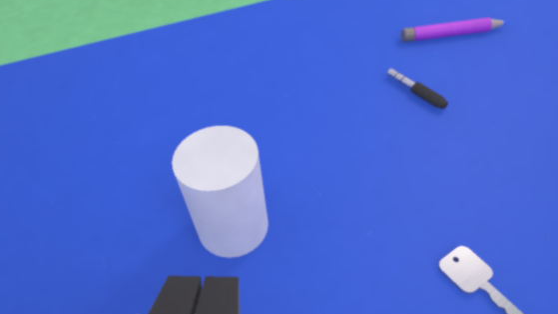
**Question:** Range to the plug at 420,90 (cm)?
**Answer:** 35.4

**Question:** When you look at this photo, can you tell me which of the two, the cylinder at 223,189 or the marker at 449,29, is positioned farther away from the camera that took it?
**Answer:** marker

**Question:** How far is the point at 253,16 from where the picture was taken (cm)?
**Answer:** 47.0

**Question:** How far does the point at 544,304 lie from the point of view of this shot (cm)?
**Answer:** 24.0

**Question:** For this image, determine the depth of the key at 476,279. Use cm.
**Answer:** 24.8

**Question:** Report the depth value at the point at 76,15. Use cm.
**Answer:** 224.0

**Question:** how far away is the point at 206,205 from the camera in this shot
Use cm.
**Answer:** 22.6

